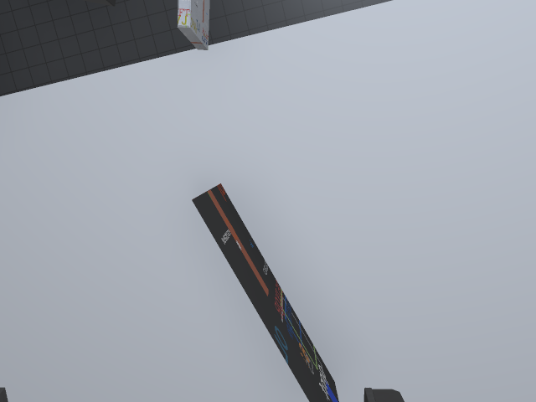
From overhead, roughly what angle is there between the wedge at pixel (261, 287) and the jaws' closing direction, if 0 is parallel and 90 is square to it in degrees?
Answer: about 62 degrees
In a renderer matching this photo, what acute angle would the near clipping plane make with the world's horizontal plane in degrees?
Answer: about 8 degrees
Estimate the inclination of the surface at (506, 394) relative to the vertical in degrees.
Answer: about 90 degrees
